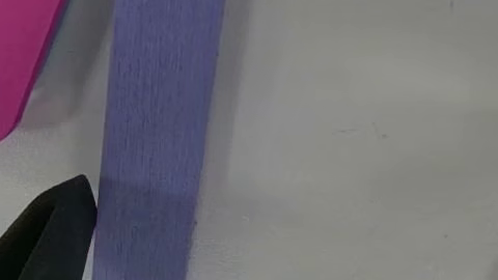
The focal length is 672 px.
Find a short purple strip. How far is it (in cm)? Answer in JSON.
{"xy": [154, 137], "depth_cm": 12.2}
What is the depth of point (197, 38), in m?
0.116
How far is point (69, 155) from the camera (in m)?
0.126
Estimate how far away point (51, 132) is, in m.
0.124
